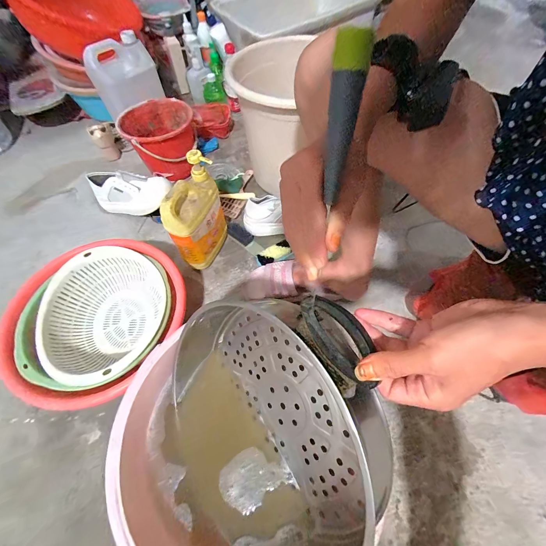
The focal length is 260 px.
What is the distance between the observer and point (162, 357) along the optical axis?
420 mm

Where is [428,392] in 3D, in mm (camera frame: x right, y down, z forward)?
(117, 91, 200)

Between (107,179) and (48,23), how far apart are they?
19.30 inches

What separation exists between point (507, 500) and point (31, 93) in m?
1.689

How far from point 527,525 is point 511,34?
193.3 cm

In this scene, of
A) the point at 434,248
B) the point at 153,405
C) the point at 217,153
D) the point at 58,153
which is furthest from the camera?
the point at 58,153

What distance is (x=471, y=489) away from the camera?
434mm

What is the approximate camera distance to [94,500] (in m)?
0.443

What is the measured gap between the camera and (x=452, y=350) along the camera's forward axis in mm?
180

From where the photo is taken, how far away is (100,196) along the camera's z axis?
723mm

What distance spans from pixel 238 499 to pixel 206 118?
1065 mm

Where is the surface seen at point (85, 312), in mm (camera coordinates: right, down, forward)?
(-400, 85, 566)

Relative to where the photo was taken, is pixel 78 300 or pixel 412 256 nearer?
pixel 78 300

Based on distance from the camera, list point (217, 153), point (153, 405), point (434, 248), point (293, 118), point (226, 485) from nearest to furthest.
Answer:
1. point (226, 485)
2. point (153, 405)
3. point (293, 118)
4. point (434, 248)
5. point (217, 153)

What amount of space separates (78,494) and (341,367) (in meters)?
0.527

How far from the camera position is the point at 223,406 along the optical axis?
0.458m

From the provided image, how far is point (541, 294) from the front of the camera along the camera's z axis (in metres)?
0.294

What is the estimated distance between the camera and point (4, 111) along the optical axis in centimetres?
90.7

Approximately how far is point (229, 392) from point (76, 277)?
1.330 feet

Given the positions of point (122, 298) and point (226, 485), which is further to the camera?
point (122, 298)

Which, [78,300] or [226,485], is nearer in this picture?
[226,485]

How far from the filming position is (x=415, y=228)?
701 mm

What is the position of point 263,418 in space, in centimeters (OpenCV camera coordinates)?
(-1.6, 23.0, 41.9)
